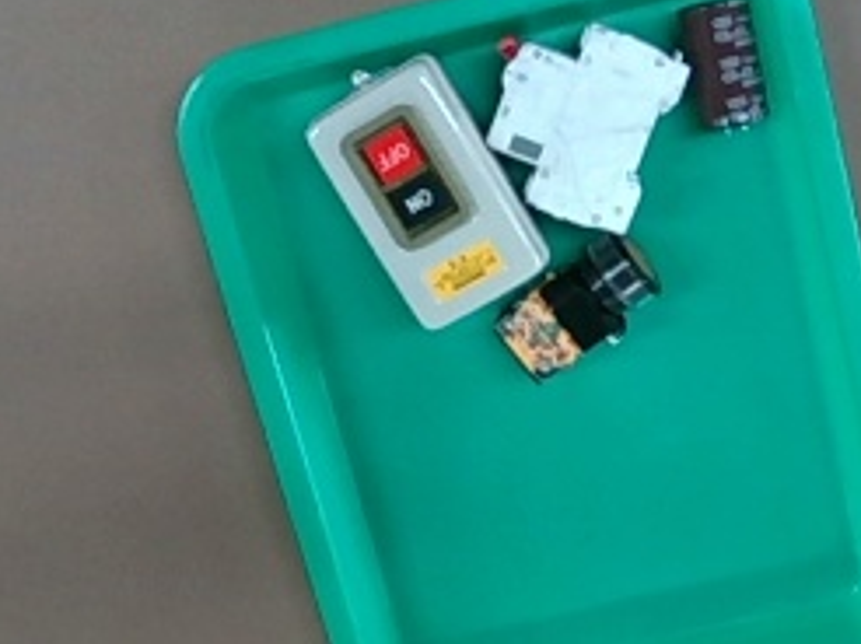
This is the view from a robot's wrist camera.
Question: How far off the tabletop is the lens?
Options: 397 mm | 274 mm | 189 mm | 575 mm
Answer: 575 mm

